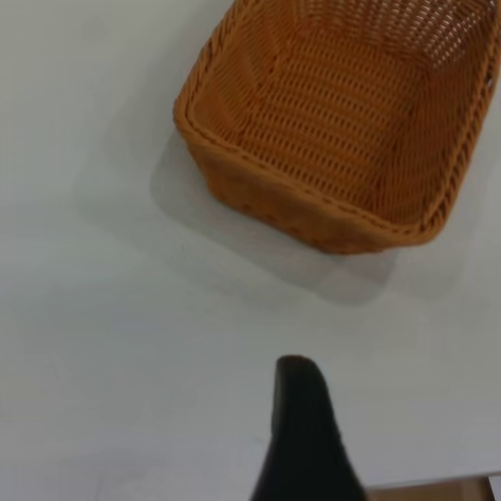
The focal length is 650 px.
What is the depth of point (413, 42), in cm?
57.4
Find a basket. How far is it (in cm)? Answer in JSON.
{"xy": [344, 115], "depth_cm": 56.4}
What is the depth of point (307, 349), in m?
0.470
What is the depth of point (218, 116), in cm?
50.8
